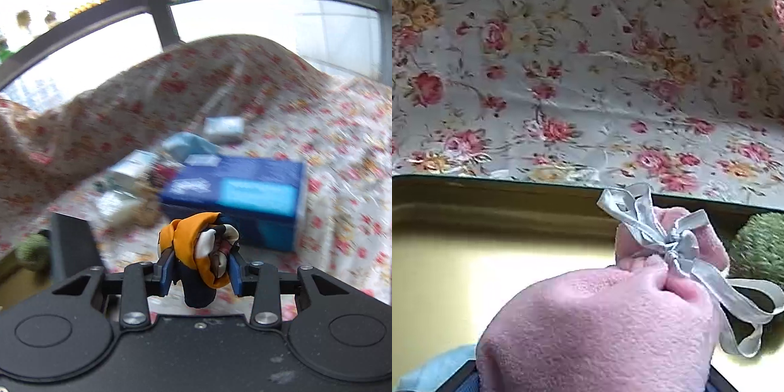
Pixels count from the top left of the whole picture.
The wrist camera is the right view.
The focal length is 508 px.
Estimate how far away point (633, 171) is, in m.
0.377
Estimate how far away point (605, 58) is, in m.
0.405
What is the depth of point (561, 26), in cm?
38.4
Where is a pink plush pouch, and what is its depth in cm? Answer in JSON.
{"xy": [598, 354], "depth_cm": 11.5}
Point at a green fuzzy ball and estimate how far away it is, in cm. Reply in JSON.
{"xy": [781, 256], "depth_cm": 26.5}
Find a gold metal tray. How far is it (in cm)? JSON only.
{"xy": [425, 259], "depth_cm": 28.4}
